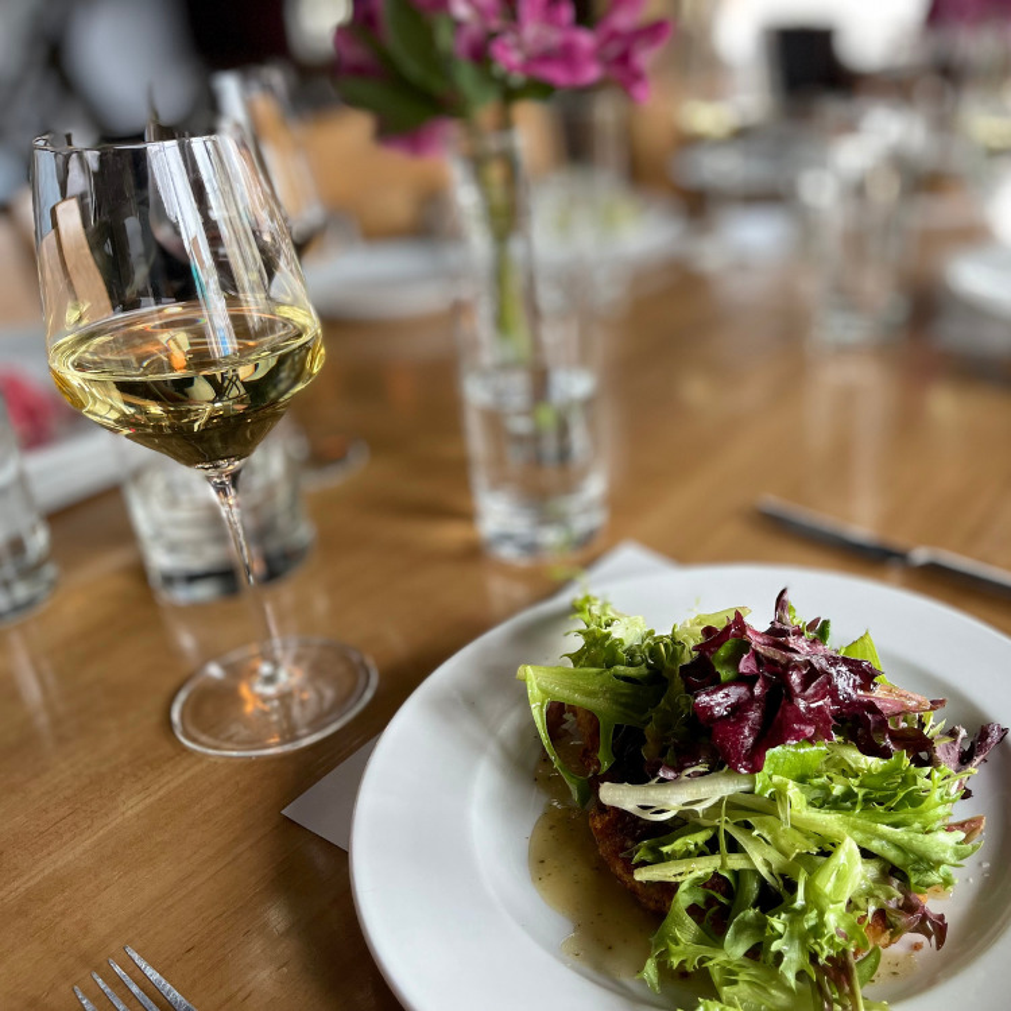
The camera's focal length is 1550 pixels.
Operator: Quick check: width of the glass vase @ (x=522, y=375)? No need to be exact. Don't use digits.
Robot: Six centimetres.
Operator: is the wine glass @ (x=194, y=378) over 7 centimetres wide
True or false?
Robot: True.
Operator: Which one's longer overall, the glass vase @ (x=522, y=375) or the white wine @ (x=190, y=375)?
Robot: The glass vase.
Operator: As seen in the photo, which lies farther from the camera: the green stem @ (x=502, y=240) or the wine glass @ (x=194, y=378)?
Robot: The green stem.
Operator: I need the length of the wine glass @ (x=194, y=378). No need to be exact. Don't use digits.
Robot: Twenty-one centimetres.
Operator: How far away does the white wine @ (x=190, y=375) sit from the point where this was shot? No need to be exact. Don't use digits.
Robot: Fifty-two centimetres.
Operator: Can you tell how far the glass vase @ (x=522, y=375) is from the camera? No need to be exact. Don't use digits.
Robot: Seventy-one centimetres.
